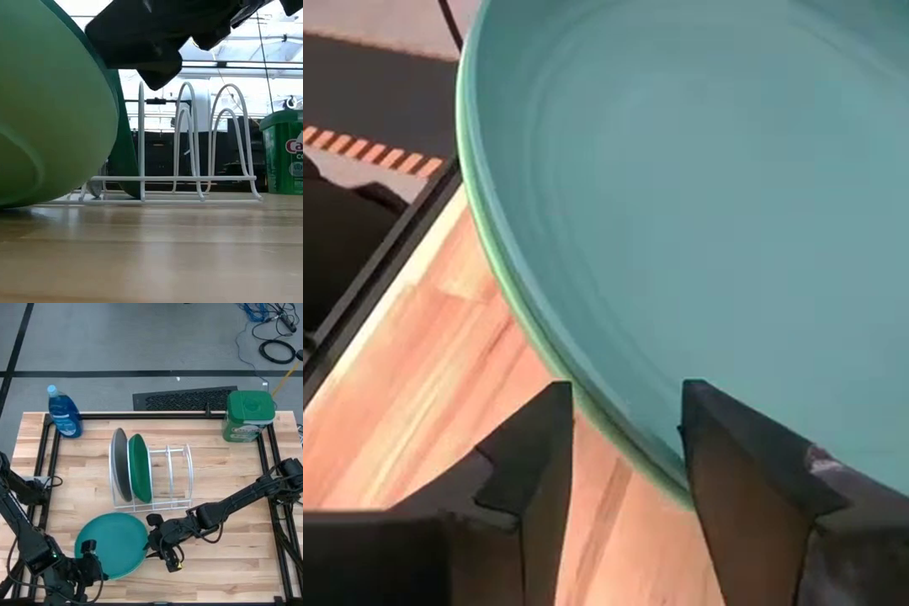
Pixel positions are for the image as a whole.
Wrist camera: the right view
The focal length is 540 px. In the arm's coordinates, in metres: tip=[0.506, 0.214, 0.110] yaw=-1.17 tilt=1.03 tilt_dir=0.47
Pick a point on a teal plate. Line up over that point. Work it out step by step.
Teal plate: pixel (790, 219)
Where the gripper would land: (626, 396)
Offset right in the picture ≈ 0.057 m
Offset up in the picture ≈ 0.079 m
Picture right, in the arm's axes = (cos(yaw), sin(yaw)) = (cos(-1.17), sin(-1.17)) = (0.390, -0.921)
Picture up, in the arm's axes = (-sin(yaw), cos(yaw)) = (0.921, 0.390)
Move = offset right × picture right + offset up × picture up = 0.057 × (0.390, -0.921) + 0.079 × (0.921, 0.390) = (0.095, -0.022) m
Target = tip + move = (0.506, 0.214) + (0.095, -0.022) = (0.601, 0.192) m
Length of the move = √(0.095² + (-0.022)²) = 0.098 m
Lined up before the move (within 0.02 m)? 0.098 ≥ 0.02, so no
